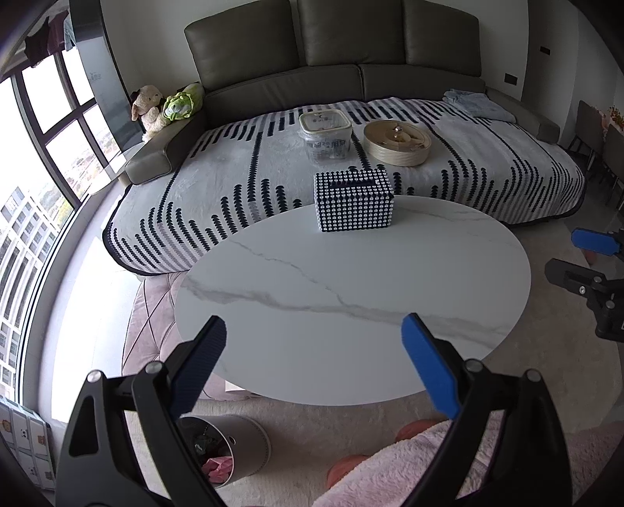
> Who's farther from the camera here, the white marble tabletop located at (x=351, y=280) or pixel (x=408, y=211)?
Pixel (x=408, y=211)
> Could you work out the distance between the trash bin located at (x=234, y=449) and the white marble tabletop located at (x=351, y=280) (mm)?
About 518 mm
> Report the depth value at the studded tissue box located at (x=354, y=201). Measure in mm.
About 537 mm
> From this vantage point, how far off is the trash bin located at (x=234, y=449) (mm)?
About 421 mm
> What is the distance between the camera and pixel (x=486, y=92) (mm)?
About 1050 mm
